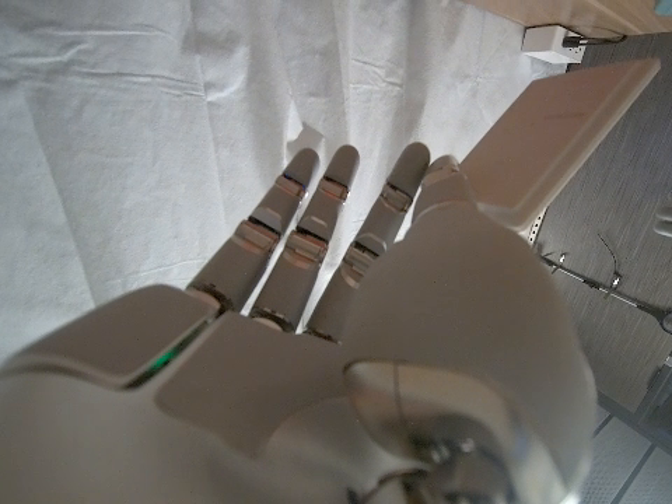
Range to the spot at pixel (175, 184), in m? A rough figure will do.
It's about 0.47m away.
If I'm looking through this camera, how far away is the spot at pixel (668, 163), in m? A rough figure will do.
It's about 1.36m away.
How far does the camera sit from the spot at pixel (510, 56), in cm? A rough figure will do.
The camera is 68cm from the spot at pixel (510, 56).
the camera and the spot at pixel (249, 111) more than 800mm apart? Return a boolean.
false
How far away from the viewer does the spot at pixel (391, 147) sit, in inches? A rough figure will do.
25in or so.
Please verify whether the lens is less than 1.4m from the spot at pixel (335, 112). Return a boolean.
true
